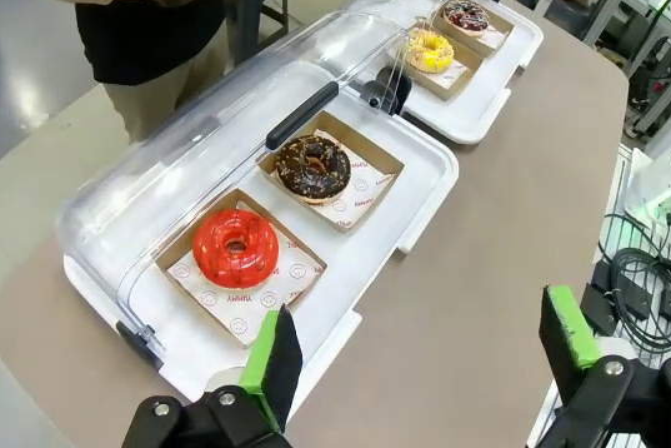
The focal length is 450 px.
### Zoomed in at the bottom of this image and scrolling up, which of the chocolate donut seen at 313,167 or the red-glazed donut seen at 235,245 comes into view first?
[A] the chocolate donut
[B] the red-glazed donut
B

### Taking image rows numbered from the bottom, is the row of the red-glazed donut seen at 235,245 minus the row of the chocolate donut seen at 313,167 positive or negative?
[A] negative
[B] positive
A

